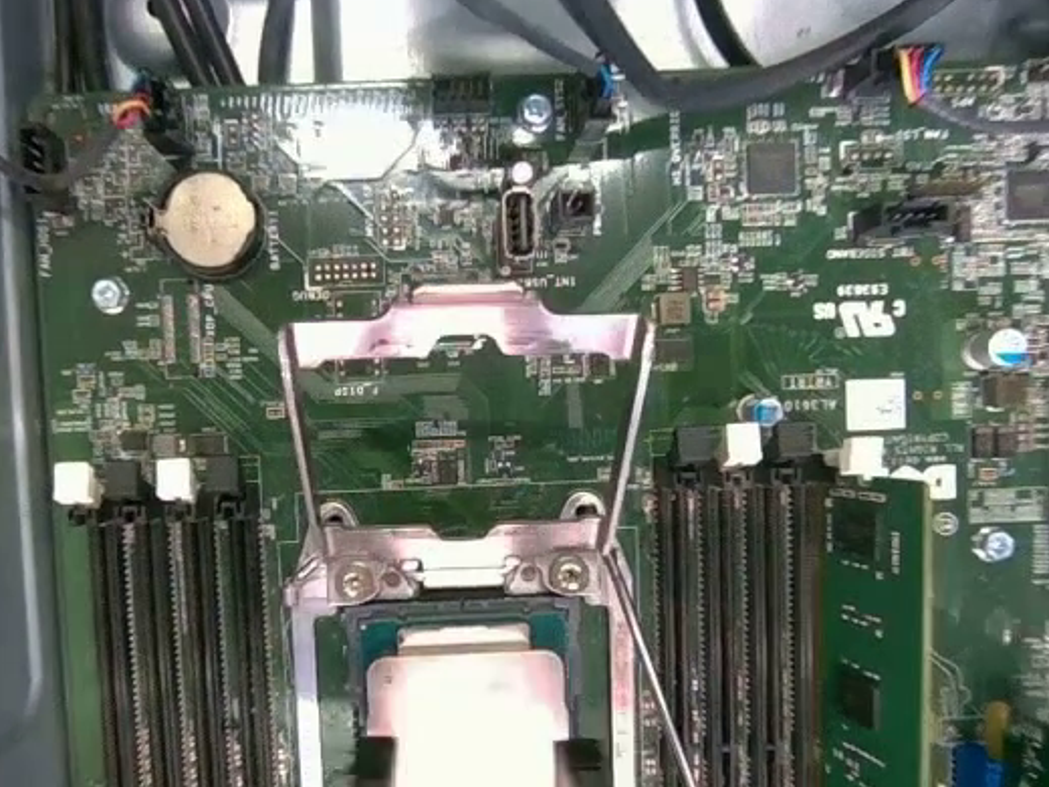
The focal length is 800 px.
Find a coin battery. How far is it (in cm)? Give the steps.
Pixel: (206, 218)
Endpoints: (165, 183), (252, 259)
Apparent size = sqrt((252 - 165)^2 + (259 - 183)^2) = 116 px
Real size ≈ 2.4 cm
Depth = focal length * real size / apparent size = 800 * 2.4 / 116 = 16.6 cm
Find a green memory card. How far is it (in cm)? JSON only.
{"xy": [862, 654], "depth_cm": 16.1}
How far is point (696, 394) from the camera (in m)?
0.178
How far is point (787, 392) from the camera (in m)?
0.178
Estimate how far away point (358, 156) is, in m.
0.174
